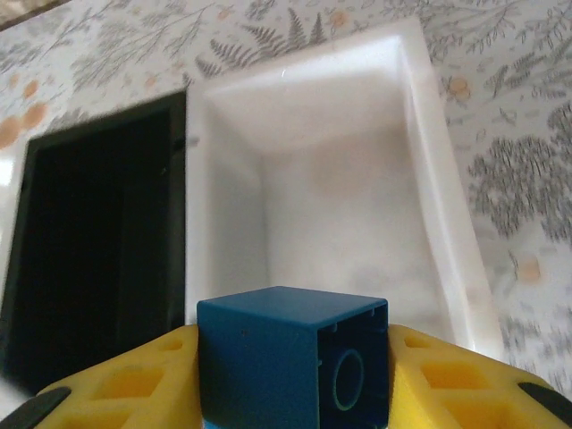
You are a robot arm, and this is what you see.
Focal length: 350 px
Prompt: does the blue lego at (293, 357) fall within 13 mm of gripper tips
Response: Nope.

